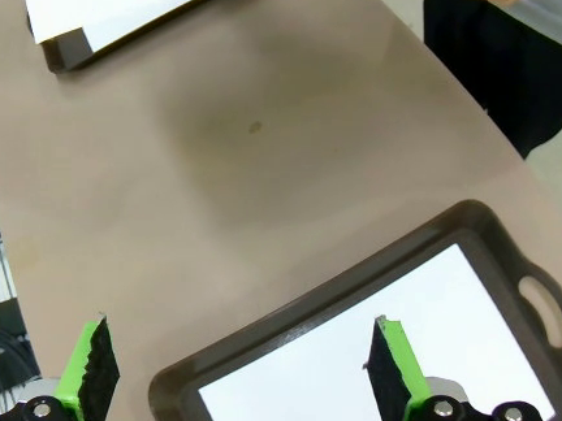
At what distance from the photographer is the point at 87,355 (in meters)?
0.123

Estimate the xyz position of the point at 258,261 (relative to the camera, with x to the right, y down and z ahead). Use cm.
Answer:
(-2.0, 4.8, 43.8)

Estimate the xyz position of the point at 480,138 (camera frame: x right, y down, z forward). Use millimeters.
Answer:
(198, -69, 438)

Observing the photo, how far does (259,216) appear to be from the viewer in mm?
452

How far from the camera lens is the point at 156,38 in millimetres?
546

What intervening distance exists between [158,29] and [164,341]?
375 millimetres

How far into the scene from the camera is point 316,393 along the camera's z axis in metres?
0.387

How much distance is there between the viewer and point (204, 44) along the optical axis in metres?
0.529

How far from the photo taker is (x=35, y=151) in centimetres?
52.2

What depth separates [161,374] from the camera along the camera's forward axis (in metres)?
0.413

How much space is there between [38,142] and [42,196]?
77 mm

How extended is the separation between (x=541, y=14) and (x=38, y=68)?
635 mm

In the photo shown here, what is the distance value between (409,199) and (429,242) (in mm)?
44

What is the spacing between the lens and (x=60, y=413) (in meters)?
0.097

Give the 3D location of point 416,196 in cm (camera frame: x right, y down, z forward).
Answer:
(12.6, -1.2, 42.8)

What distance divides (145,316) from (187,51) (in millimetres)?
307

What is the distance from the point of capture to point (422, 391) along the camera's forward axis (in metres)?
0.103

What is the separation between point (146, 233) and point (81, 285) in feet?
0.294
